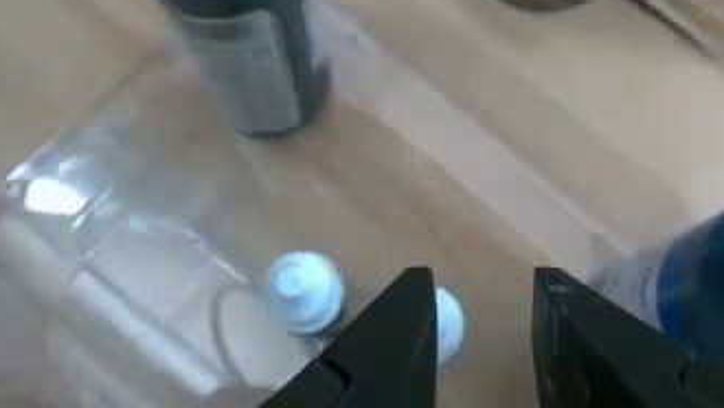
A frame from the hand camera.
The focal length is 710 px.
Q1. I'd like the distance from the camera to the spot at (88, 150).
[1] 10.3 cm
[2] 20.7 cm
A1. [2]

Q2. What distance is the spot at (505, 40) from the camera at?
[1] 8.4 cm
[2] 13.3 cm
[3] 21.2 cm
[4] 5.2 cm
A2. [3]

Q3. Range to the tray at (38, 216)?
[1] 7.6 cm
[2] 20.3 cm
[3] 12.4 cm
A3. [2]

